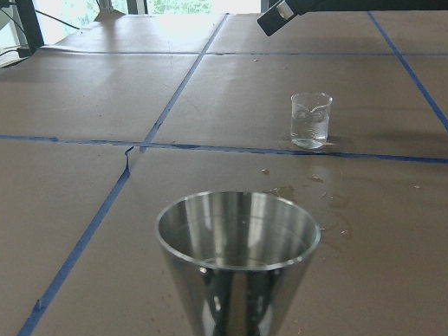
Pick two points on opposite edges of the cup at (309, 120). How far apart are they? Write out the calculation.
Real size ≈ 4.5 cm
Opposite edges: (291, 120), (329, 121)
Apparent size = √((329 − 291)² + (121 − 120)²) = 38 px
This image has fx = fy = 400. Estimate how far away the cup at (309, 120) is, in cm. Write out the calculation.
Distance = focal length × real size ÷ apparent size = 400 × 4.5 ÷ 38 = 47.4 cm
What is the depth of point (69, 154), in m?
0.54
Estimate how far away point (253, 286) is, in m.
0.16
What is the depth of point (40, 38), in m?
1.04
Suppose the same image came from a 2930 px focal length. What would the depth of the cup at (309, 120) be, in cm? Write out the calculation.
Distance = focal length × real size ÷ apparent size = 2930 × 4.5 ÷ 38 = 347.0 cm
